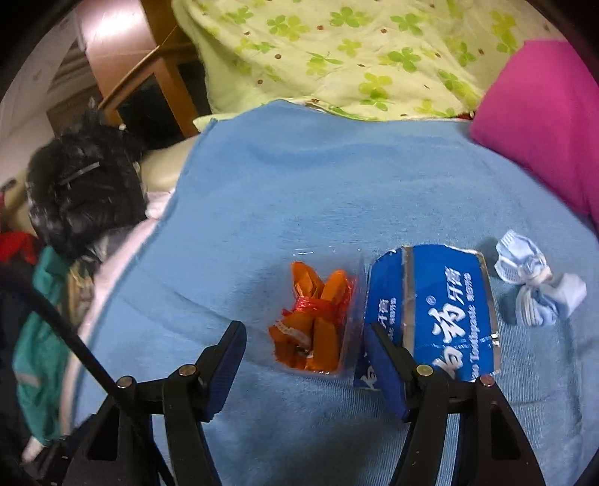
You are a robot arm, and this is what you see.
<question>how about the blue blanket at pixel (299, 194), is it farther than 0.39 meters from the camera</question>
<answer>No</answer>
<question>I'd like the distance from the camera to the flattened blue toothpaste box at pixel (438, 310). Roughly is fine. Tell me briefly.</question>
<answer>It's 0.10 meters away.</answer>
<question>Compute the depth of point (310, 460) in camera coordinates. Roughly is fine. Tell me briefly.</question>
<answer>Around 0.10 meters.</answer>
